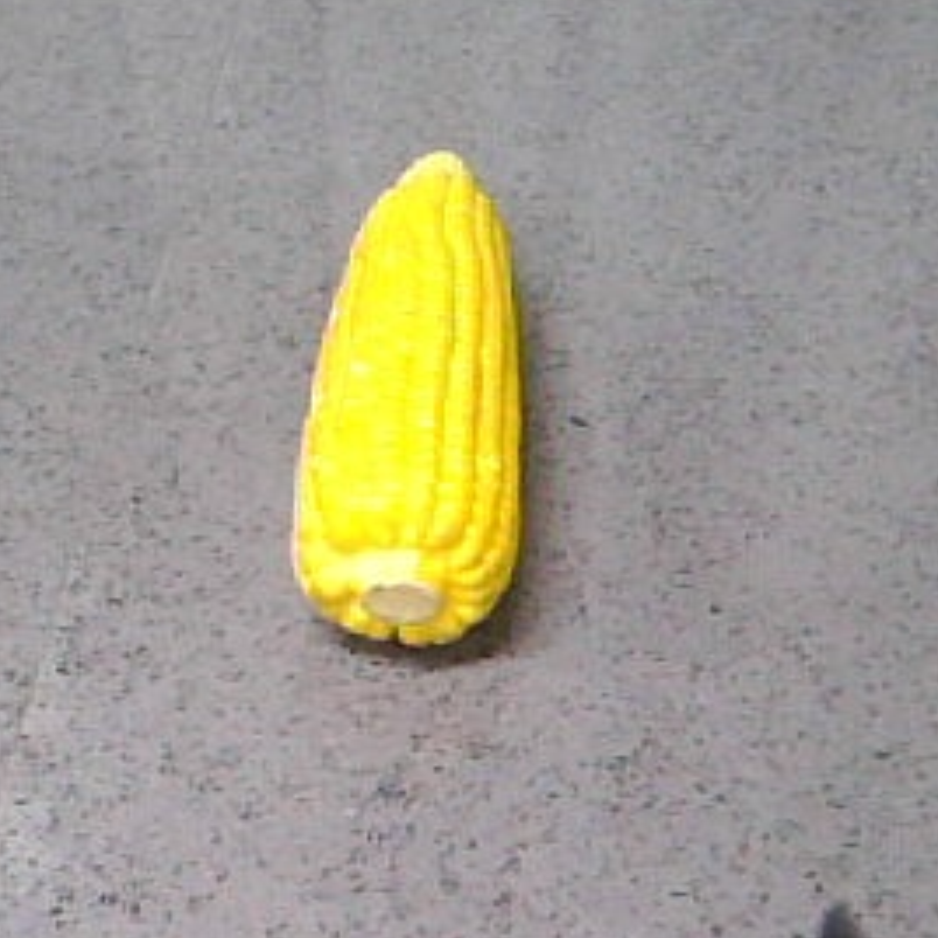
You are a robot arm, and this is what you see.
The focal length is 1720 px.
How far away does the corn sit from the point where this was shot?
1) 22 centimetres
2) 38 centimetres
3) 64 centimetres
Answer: 2
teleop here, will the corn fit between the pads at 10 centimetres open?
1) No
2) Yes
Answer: 2
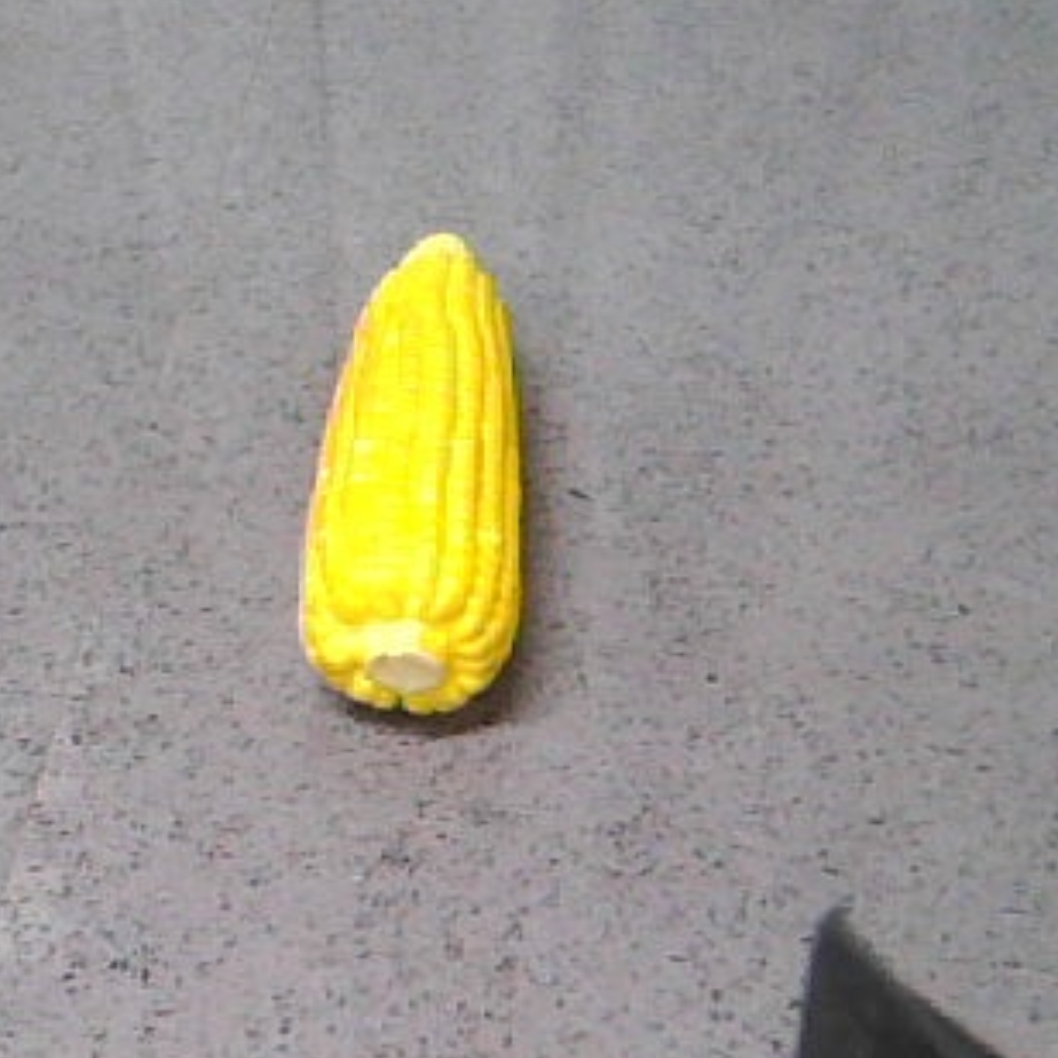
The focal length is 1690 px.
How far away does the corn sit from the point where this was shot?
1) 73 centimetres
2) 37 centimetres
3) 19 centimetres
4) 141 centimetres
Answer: 2
